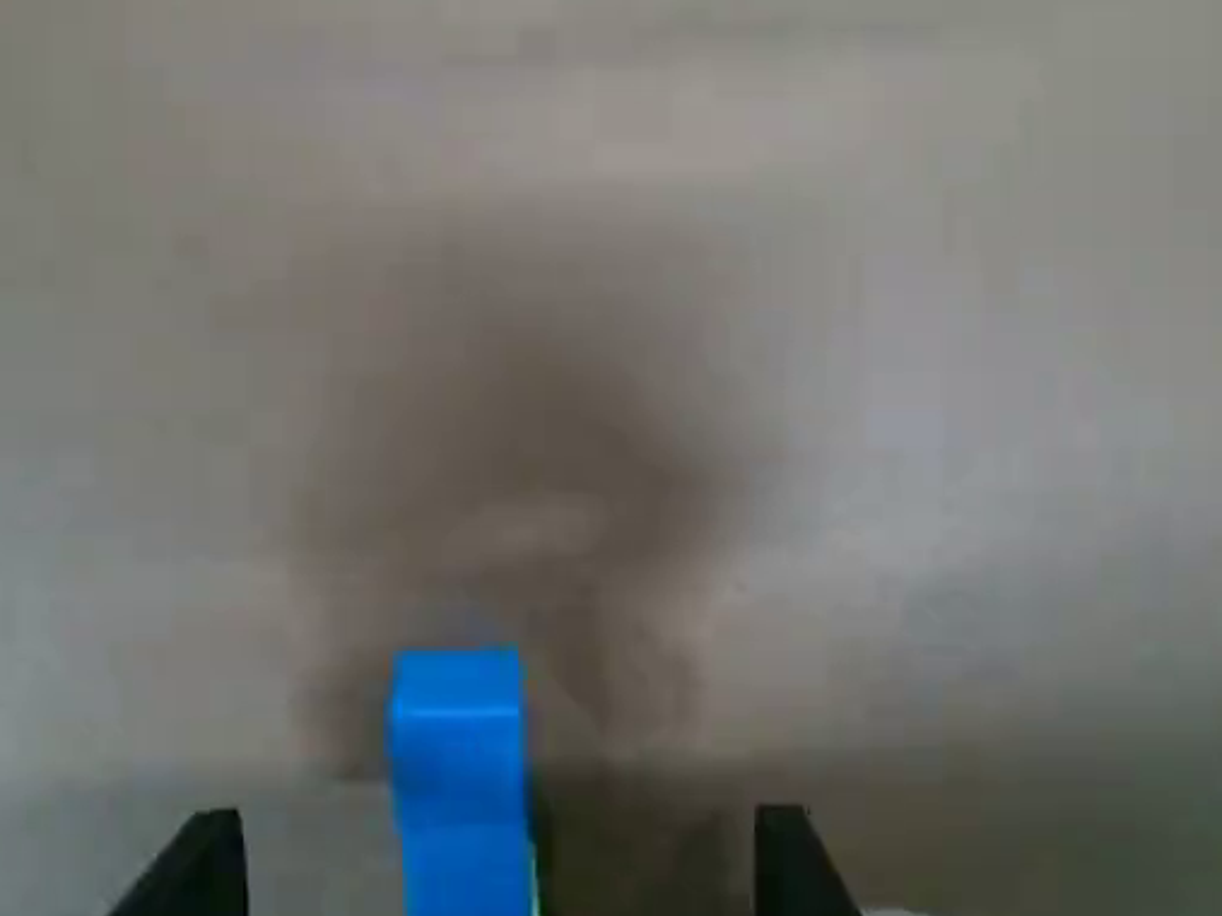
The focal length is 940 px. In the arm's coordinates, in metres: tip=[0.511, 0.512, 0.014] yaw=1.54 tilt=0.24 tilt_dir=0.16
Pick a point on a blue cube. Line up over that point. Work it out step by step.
Blue cube: pixel (454, 753)
Where the gripper would land: (508, 817)
Offset right in the image ≈ -0.007 m
Offset up in the image ≈ 0.027 m
Image right, in the arm's axes = (cos(yaw), sin(yaw)) = (cos(1.54), sin(1.54)) = (0.031, 1.000)
Image up, in the arm's axes = (-sin(yaw), cos(yaw)) = (-1.000, 0.031)
Move = offset right · image right + offset up · image up = -0.007 · (0.031, 1.000) + 0.027 · (-1.000, 0.031) = (-0.027, -0.006) m
Target = tip + move = (0.511, 0.512) + (-0.027, -0.006) = (0.484, 0.506) m
Distance to move = √((-0.027)² + (-0.006)²) = 0.028 m
Lined up already (within 0.02 m)? 0.028 ≥ 0.02, so no
